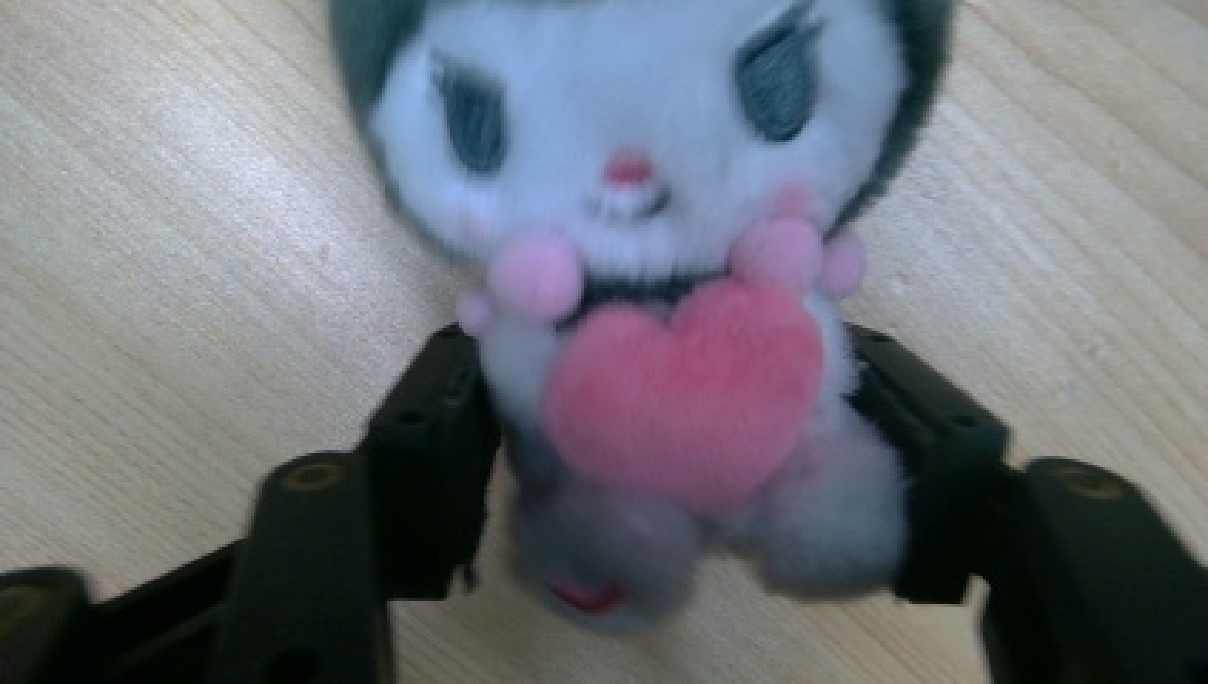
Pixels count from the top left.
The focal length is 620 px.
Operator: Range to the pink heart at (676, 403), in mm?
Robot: 68 millimetres
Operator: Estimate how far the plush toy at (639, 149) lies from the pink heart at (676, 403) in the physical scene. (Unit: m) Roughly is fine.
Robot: 0.03 metres
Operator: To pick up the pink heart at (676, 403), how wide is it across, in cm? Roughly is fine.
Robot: 3 centimetres
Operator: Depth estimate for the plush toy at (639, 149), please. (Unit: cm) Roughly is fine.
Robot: 7 centimetres
